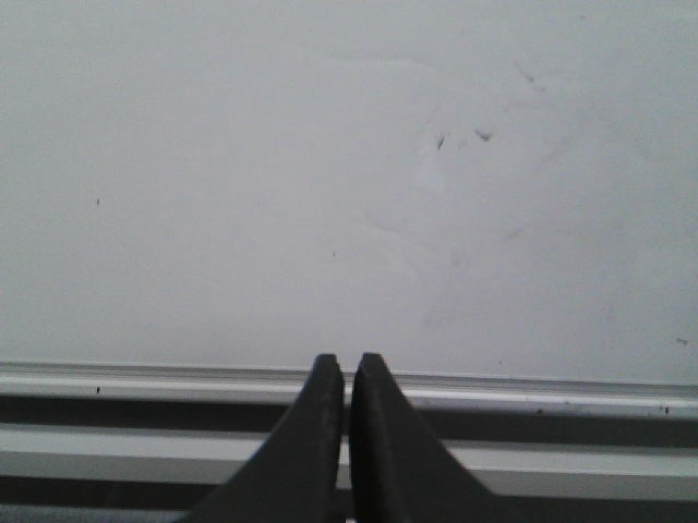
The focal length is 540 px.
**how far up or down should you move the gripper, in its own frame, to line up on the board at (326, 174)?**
Up: 1.7 cm.

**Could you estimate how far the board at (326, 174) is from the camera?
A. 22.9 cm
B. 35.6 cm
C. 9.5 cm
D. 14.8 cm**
A. 22.9 cm

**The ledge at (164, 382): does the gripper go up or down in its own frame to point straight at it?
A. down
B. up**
A. down

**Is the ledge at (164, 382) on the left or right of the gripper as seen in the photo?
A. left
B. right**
A. left

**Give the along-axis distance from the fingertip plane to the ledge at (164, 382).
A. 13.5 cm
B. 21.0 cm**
A. 13.5 cm

